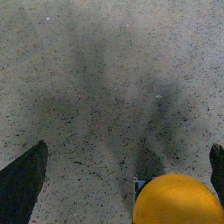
Do I correct left or right to get aligned with the yellow button at (x=179, y=200)?
a) left
b) right
b)
Estimate the camera's range to the yellow button at (x=179, y=200).
a) 4 cm
b) 2 cm
c) 7 cm
c)
